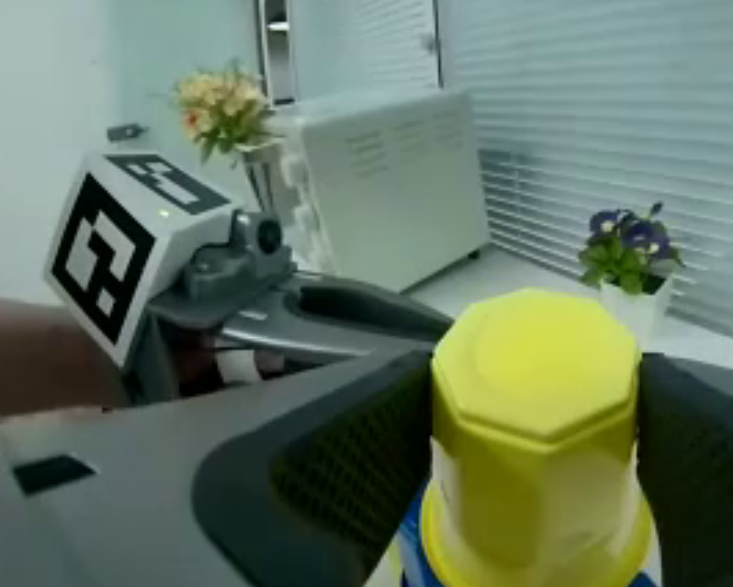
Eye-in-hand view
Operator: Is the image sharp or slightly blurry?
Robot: Slightly blurry
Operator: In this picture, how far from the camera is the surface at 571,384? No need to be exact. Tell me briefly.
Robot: Estimated at 9 centimeters.
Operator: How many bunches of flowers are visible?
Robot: There are two bunches of flowers.
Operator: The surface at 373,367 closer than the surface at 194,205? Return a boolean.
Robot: True
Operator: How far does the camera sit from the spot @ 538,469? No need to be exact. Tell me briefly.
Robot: The spot @ 538,469 sits about 8 centimeters away.
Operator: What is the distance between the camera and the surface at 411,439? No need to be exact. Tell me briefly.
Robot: That's 10 centimeters.
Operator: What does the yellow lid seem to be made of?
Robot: It seems to be made of plastic.
